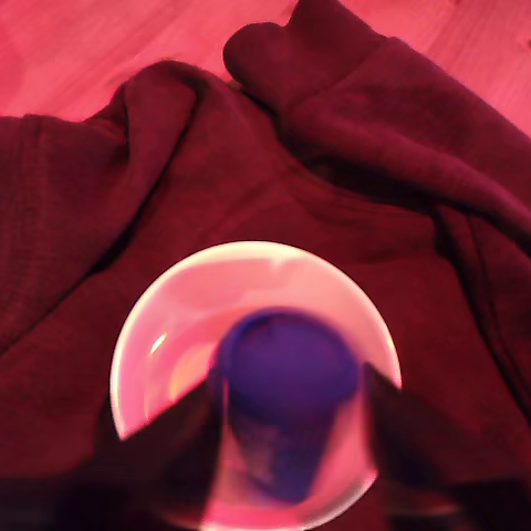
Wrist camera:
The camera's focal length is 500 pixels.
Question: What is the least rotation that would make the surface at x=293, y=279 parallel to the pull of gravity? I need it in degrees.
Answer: about 16 degrees

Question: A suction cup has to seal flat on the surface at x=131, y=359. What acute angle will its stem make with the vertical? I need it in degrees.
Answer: about 58 degrees

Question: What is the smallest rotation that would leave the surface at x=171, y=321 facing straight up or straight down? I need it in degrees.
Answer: about 73 degrees

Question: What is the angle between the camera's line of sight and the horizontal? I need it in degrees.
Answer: about 63 degrees

